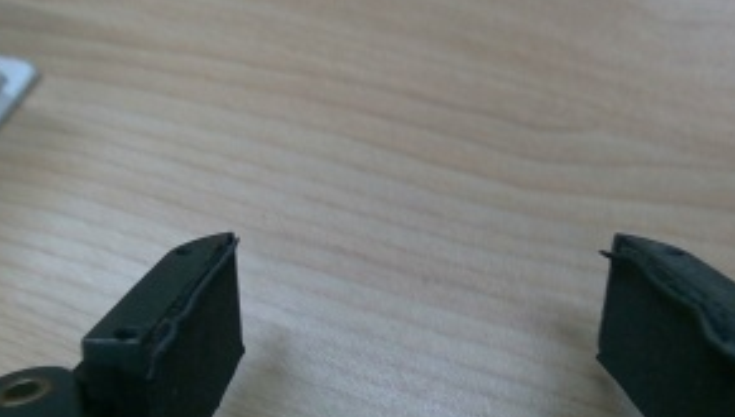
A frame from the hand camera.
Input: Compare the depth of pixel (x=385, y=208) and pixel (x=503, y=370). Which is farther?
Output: Pixel (x=385, y=208).
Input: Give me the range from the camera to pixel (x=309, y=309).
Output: 11.9 cm.
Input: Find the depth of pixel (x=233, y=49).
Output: 15.9 cm.
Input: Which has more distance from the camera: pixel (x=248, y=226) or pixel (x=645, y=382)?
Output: Pixel (x=248, y=226).
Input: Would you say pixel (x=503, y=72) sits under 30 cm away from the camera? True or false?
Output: True.
